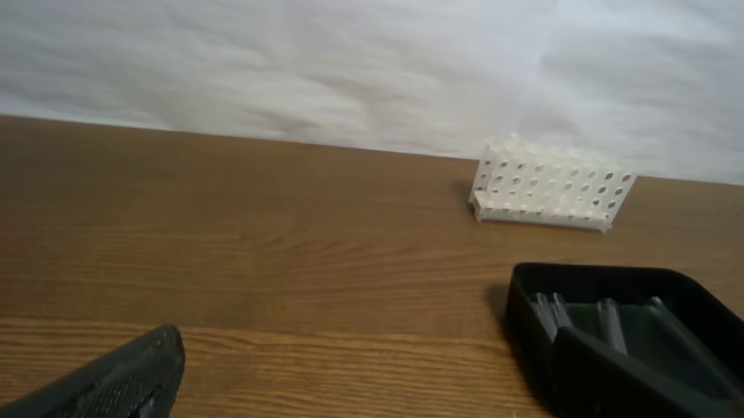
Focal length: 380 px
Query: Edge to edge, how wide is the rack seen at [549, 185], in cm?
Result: 9.8 cm
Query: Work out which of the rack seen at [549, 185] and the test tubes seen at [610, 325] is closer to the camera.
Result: The test tubes
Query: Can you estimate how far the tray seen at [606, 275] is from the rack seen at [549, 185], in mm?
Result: 149 mm
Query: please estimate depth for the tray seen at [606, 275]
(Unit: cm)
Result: 34.7 cm
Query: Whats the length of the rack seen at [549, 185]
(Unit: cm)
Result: 19.1 cm
